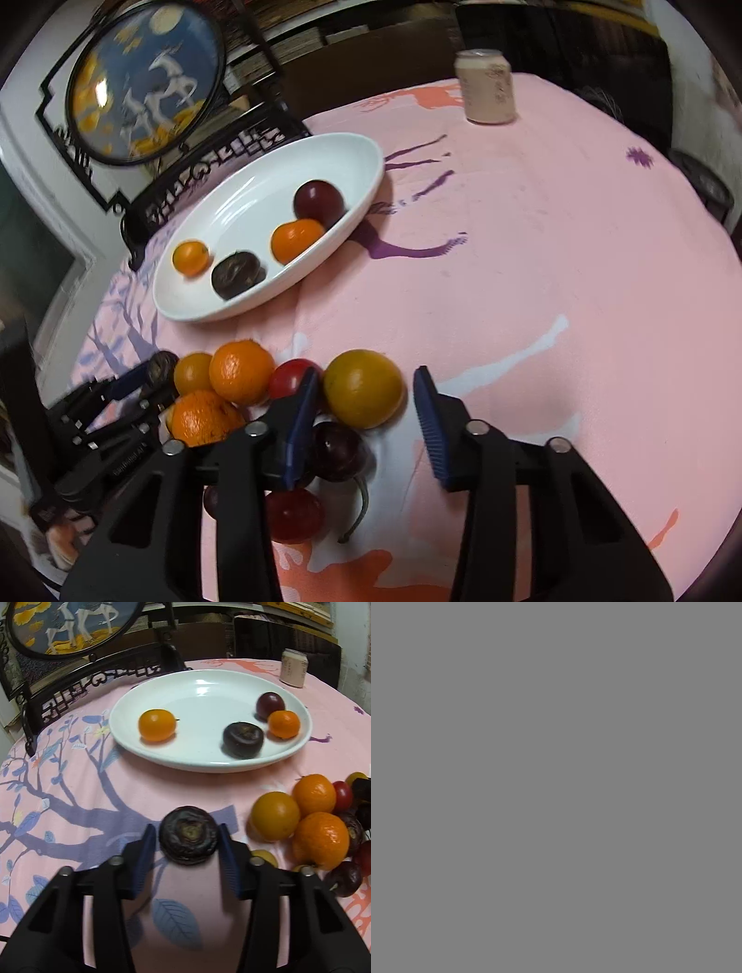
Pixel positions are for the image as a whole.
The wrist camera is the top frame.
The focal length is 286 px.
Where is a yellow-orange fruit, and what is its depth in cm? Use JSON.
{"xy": [363, 388], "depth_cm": 11.3}
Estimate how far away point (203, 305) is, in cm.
21.9
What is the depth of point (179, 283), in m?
0.25
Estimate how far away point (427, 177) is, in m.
0.23
